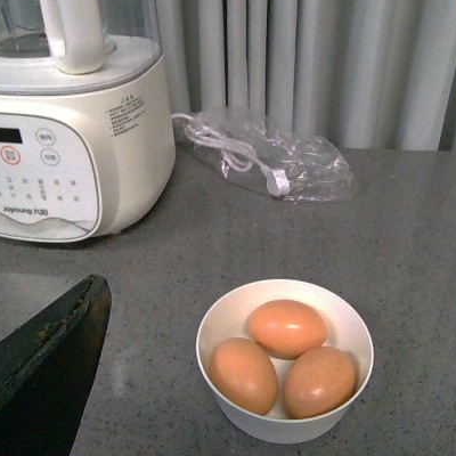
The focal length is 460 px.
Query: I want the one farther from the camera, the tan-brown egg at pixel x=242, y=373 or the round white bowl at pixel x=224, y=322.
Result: The round white bowl is deeper.
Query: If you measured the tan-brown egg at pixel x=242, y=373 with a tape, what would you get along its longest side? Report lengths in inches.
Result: close to 2.1 inches
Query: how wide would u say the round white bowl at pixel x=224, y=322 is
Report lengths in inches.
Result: That'd be about 4.6 inches.
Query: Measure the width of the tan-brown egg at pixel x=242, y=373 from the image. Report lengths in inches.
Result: roughly 1.5 inches
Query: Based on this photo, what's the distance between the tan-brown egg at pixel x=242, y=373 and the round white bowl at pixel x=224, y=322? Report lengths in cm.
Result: Just about 5.2 centimetres.
